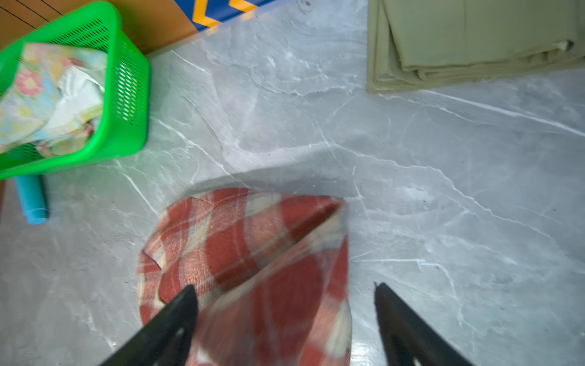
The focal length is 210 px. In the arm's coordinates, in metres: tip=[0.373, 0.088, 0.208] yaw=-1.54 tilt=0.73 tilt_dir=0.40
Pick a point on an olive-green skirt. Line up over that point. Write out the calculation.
Olive-green skirt: at (474, 41)
Where the gripper would land: (327, 247)
Gap right in the picture ≈ 0.185 m
Gap up in the picture ≈ 0.225 m
Picture right, in the arm's axes = (cos(yaw), sin(yaw)) = (cos(-1.54), sin(-1.54)) = (0.031, -1.000)
Picture up, in the arm's axes = (-sin(yaw), cos(yaw)) = (1.000, 0.031)
Move = gap right · picture right + gap up · picture up = 0.185 · (0.031, -1.000) + 0.225 · (1.000, 0.031) = (0.231, -0.178) m
Target = tip + move = (0.373, 0.088) + (0.231, -0.178) = (0.604, -0.090) m
Length of the move = √(0.231² + (-0.178)²) = 0.292 m
Lined up already (within 0.02 m)? 0.292 ≥ 0.02, so no
